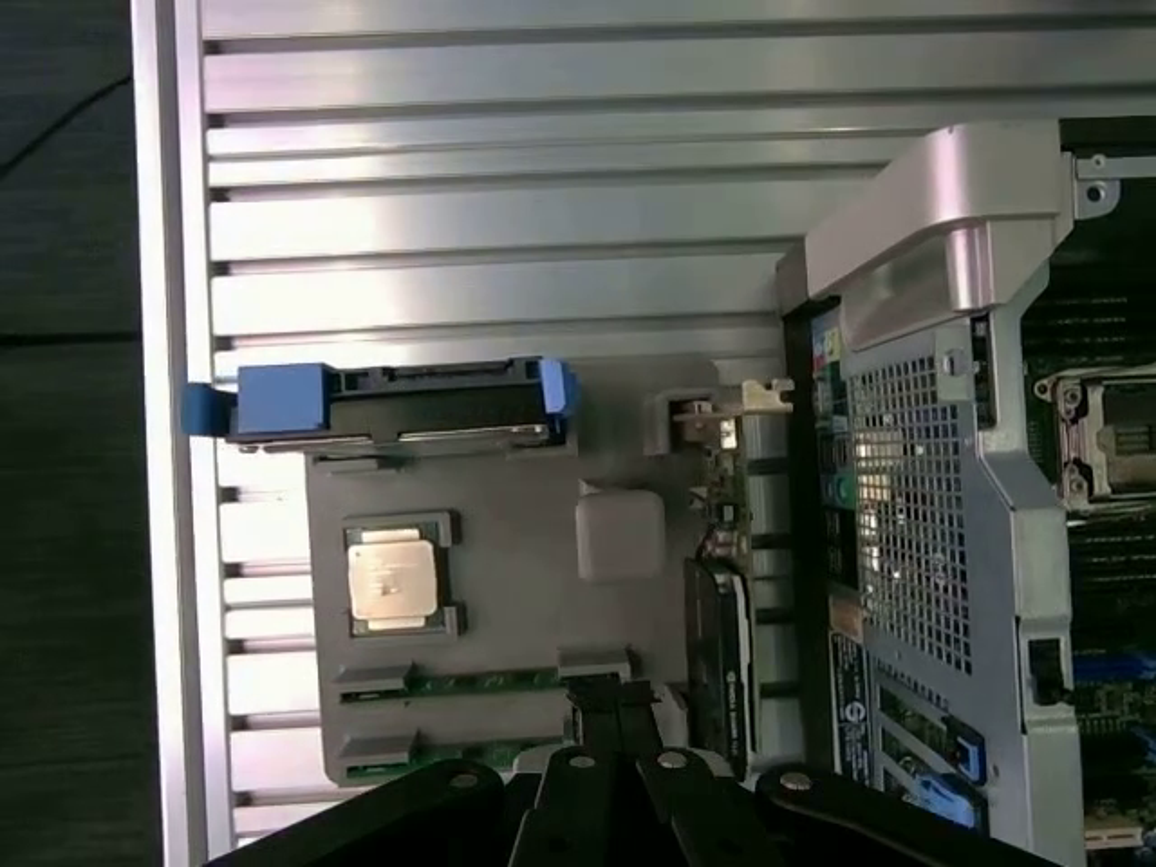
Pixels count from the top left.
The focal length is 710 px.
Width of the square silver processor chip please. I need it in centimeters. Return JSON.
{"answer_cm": 4.3}

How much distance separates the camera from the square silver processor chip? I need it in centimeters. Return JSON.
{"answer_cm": 35.2}

